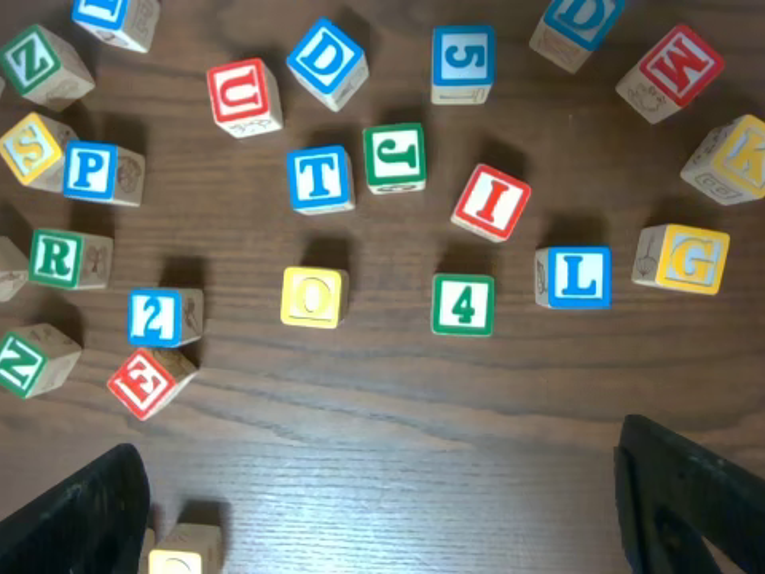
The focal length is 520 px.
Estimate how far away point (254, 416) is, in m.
0.31
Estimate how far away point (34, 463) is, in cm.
32.2
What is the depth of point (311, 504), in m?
0.30
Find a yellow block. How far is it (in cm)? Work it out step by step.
Position in the image: (314, 286)
Opposite edges: (282, 294), (342, 301)
Apparent span = sqrt((342 - 282)**2 + (301 - 294)**2) = 60 px
True span ~ 3.2 cm
Depth = focal length * true span / apparent span = 520 * 3.2 / 60 = 27.7 cm
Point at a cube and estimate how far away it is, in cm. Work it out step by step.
Position in the image: (329, 66)
Opposite edges: (309, 89), (352, 38)
Apparent span = sqrt((352 - 309)**2 + (89 - 38)**2) = 67 px
True span ~ 3.4 cm
Depth = focal length * true span / apparent span = 520 * 3.4 / 67 = 26.4 cm
